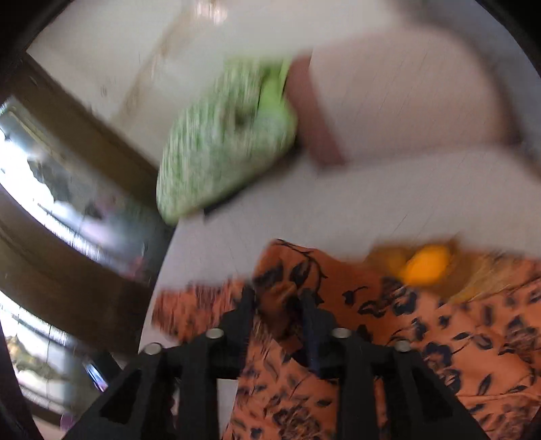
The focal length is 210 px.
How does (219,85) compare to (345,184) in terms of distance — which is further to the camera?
(219,85)

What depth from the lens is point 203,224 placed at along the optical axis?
25.51 inches

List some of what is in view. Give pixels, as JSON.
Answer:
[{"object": "blouse", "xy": [456, 332]}]

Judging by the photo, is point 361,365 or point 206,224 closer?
point 361,365

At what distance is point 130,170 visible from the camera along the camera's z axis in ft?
2.883

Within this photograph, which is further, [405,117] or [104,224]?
[104,224]

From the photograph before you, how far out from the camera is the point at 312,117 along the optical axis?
1.307ft

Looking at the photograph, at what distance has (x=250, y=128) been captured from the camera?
36.3cm

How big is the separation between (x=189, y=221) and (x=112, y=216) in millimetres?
497

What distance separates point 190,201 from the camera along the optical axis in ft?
1.854

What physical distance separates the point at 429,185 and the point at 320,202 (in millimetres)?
214

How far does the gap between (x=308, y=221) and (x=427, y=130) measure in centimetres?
32.3

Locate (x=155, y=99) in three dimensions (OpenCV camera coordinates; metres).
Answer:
(-0.566, -0.665, 0.709)

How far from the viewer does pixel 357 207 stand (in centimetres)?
34.0

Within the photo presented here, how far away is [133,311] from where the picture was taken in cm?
84.0

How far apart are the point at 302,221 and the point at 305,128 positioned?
22.4 centimetres

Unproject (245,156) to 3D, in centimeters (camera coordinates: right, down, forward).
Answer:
(-5.6, -16.5, 39.7)

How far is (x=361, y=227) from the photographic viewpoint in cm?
31.4
